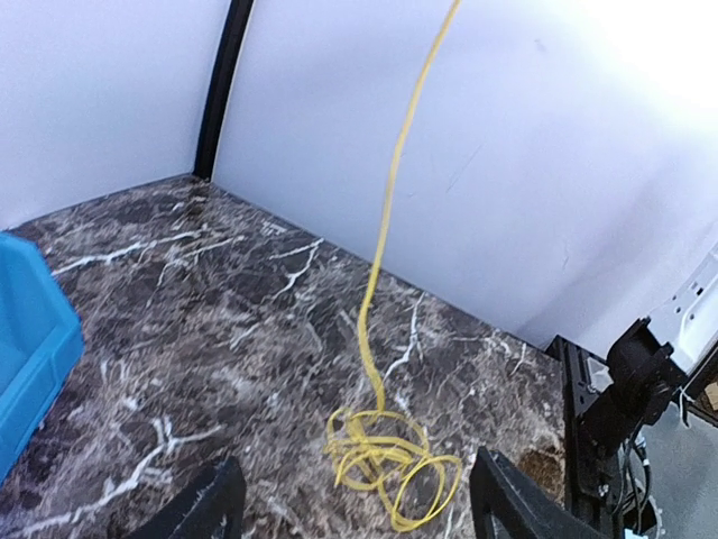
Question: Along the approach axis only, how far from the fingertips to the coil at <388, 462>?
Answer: 140 mm forward.

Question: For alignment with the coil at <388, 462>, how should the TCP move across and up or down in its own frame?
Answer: The gripper should go 29 mm to the right and 175 mm down.

